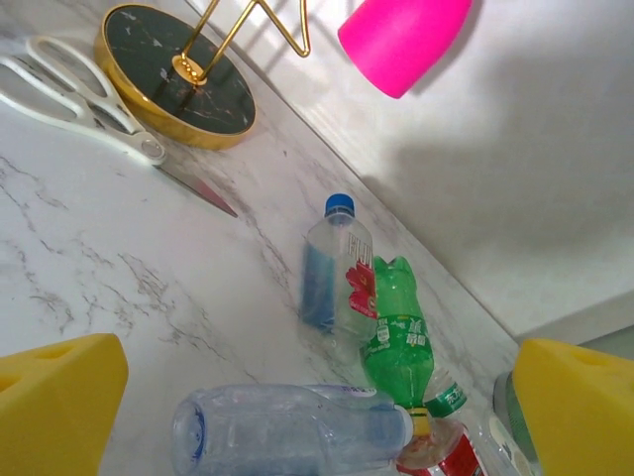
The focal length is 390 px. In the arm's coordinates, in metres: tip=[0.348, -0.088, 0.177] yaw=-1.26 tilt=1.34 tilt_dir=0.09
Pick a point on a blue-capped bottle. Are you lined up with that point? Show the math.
Blue-capped bottle: pixel (335, 268)
Where the gripper would land, going straight down: (83, 463)
Gap right in the image: about 0.123 m
Gap up in the image: about 0.156 m
Image right, in the arm's axes = (cos(yaw), sin(yaw)) = (cos(-1.26), sin(-1.26)) = (0.306, -0.952)
Image up, in the arm's axes = (-sin(yaw), cos(yaw)) = (0.952, 0.306)
Move = gap right * image right + gap up * image up = 0.123 * (0.306, -0.952) + 0.156 * (0.952, 0.306) = (0.186, -0.069) m
New position = tip + move = (0.348, -0.088) + (0.186, -0.069) = (0.534, -0.157) m
Distance to move = sqrt(0.186^2 + (-0.069)^2) = 0.198 m
Lined up (within 0.02 m)? 0.198 >= 0.02, so no
